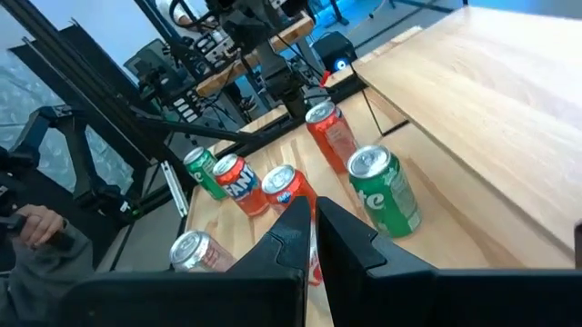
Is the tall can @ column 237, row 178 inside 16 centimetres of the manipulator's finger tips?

No.

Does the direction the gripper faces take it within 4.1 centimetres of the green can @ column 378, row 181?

No.

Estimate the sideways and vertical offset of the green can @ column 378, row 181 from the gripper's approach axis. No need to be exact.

Right by 8 centimetres / down by 7 centimetres.

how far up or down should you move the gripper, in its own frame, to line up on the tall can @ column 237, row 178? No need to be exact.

Down by 13 centimetres.

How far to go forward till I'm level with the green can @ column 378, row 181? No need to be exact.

About 17 centimetres.

